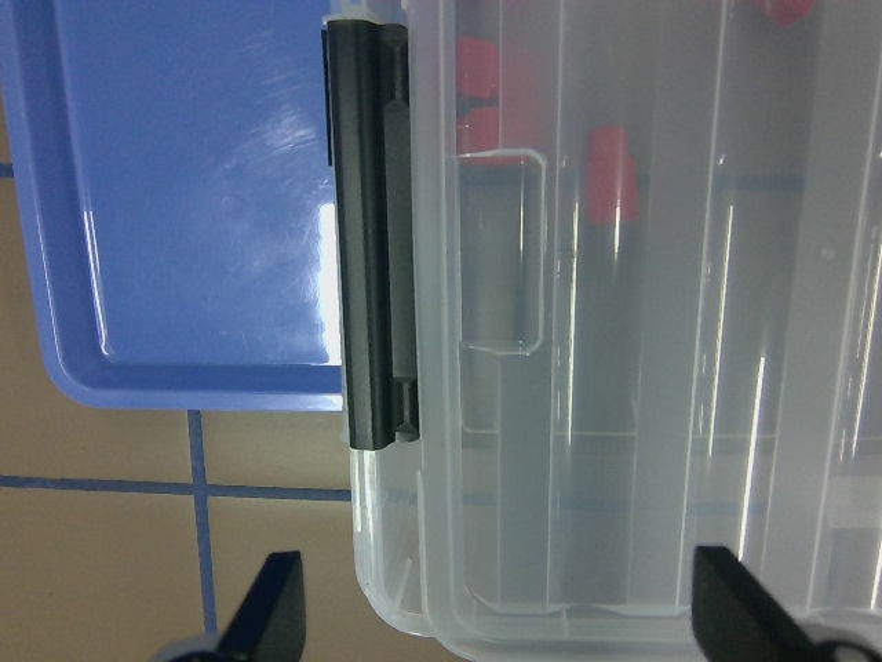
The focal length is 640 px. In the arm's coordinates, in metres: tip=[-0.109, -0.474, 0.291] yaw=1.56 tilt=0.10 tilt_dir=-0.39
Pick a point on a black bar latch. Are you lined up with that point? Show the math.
Black bar latch: at (365, 54)
Going straight down, the gripper lands at: (480, 329)
Error right in the picture ≈ -0.045 m
Error up in the picture ≈ 0.144 m
Picture right, in the arm's axes = (cos(yaw), sin(yaw)) = (cos(1.56), sin(1.56)) = (0.011, 1.000)
Picture up, in the arm's axes = (-sin(yaw), cos(yaw)) = (-1.000, 0.011)
Move = error right × picture right + error up × picture up = -0.045 × (0.011, 1.000) + 0.144 × (-1.000, 0.011) = (-0.144, -0.043) m
Target = tip + move = (-0.109, -0.474) + (-0.144, -0.043) = (-0.253, -0.517) m
Length of the move = √((-0.144)² + (-0.043)²) = 0.150 m
Lined up (within 0.02 m)? 0.150 ≥ 0.02, so no
